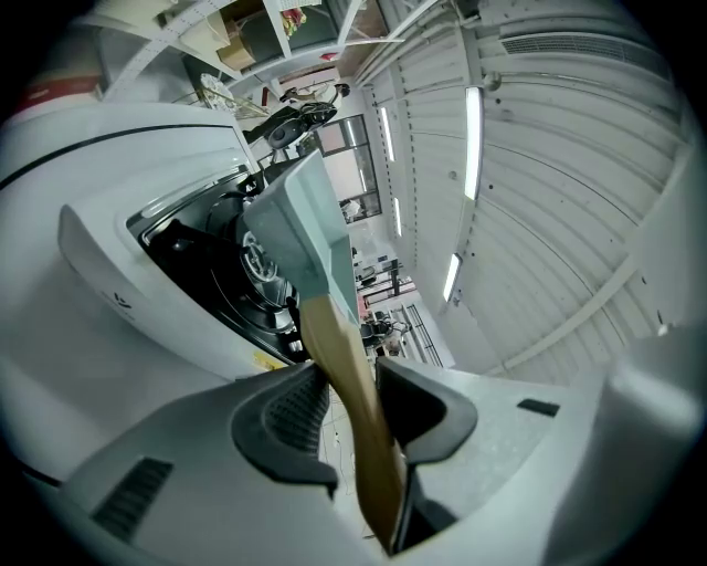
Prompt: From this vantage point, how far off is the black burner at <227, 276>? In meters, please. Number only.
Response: 0.14

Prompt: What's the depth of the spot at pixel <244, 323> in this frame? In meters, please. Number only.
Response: 0.14

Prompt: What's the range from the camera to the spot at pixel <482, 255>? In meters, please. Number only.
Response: 2.23

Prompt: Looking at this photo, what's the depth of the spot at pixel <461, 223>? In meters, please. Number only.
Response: 2.20

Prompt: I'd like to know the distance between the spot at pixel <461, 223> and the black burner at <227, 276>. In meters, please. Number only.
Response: 2.83

